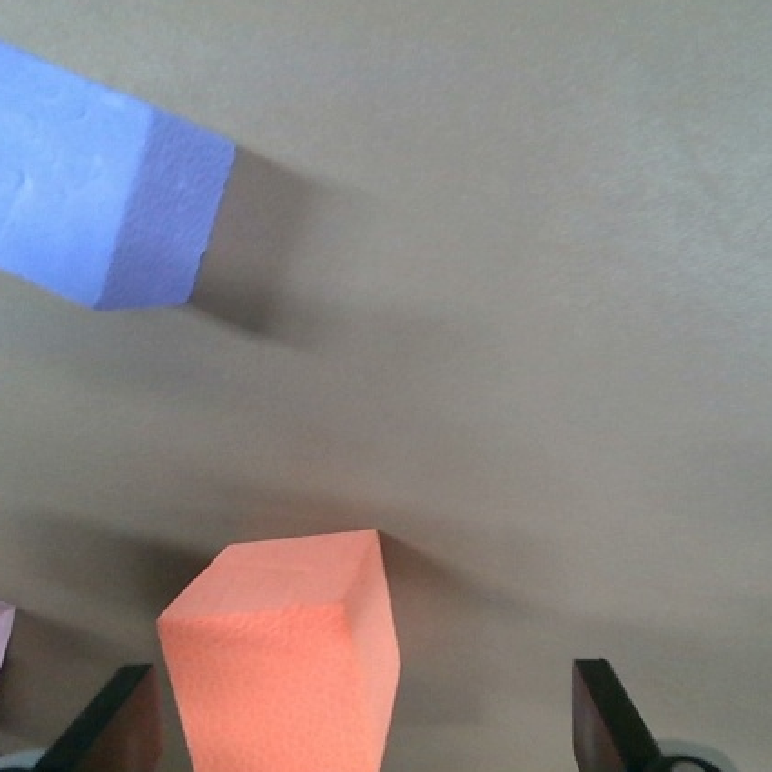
the light blue block at column 60, row 180 distance to camera - 18.7 cm
in-plane offset from the gripper axis to the light blue block at column 60, row 180 - left by 8.4 cm, up by 11.9 cm
camera depth of the orange block at column 278, row 643 - 20.4 cm
lateral correction for the orange block at column 278, row 643 - left
